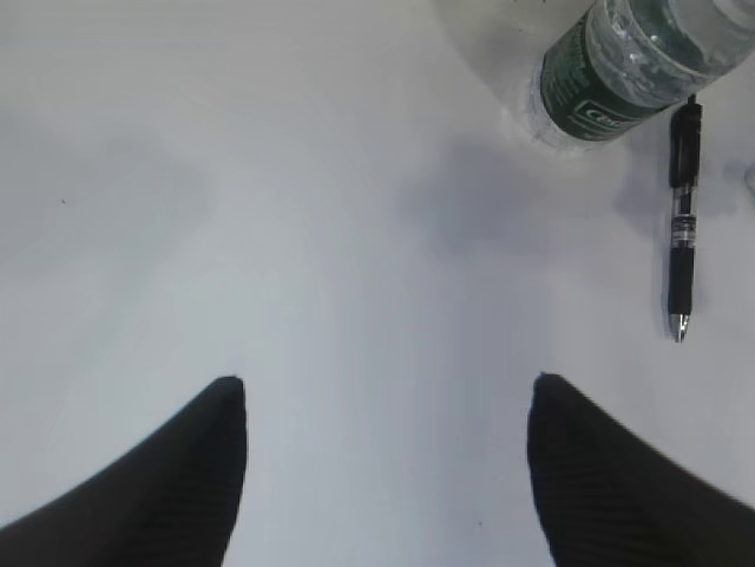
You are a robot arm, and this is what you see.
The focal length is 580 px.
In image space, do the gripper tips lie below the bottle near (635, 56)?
yes
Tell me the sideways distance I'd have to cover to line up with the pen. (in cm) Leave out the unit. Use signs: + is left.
-17.7
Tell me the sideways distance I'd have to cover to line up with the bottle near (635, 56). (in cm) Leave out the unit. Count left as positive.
-10.1
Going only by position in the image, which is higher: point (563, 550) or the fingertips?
the fingertips
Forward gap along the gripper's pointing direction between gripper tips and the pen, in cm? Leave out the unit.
24.9
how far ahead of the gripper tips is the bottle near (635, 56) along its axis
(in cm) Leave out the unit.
15.2
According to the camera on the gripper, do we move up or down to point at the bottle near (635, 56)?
up
